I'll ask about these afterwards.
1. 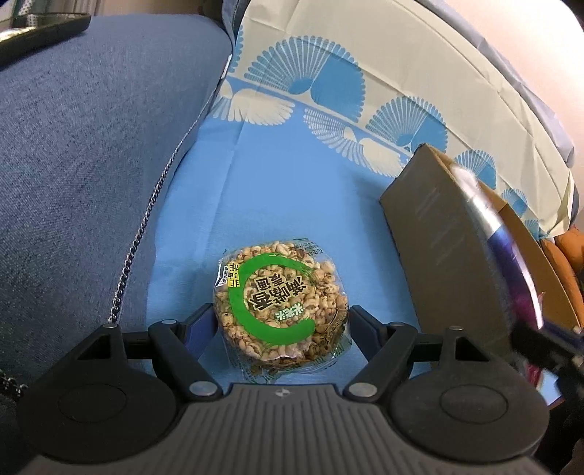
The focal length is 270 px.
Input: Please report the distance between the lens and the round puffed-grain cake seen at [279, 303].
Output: about 5.5 inches
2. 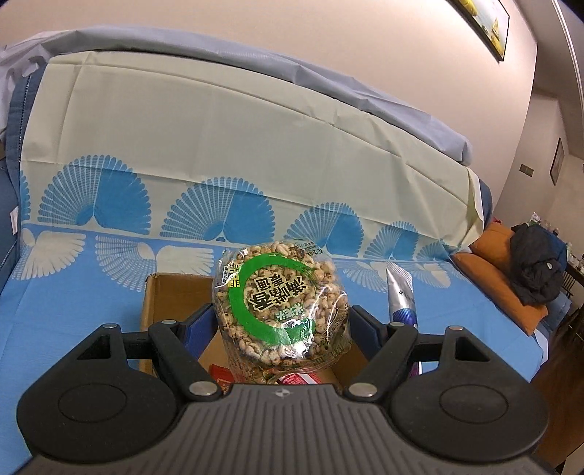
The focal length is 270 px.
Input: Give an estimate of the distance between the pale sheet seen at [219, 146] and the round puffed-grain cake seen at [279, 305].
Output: about 19.1 inches
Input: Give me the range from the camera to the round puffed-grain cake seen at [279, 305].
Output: about 5.5 inches
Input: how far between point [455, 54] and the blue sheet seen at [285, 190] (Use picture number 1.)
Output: about 24.8 inches
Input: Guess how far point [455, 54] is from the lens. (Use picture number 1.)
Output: about 18.5 inches
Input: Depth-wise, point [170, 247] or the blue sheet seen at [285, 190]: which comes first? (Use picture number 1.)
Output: point [170, 247]
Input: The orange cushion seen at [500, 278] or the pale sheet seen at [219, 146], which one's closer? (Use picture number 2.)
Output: the pale sheet
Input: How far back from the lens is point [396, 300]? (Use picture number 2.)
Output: about 7.5 inches
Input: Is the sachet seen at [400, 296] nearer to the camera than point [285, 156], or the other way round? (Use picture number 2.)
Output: the sachet seen at [400, 296]
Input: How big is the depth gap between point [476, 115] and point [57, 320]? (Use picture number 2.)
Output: about 28.1 inches
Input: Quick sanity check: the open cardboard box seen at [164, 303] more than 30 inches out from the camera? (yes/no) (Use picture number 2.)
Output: no
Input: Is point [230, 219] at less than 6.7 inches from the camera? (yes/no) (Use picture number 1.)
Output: no
